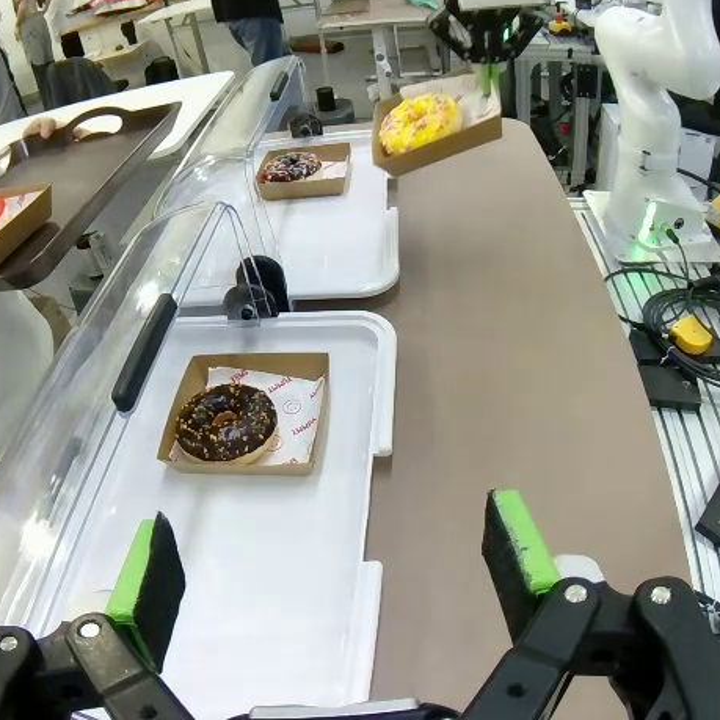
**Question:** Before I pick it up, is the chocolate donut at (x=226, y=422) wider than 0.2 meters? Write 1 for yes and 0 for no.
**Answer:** 0

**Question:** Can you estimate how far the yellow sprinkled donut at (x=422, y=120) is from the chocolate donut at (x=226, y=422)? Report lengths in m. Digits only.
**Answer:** 0.366

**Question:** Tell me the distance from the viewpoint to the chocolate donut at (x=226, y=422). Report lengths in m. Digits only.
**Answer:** 0.510

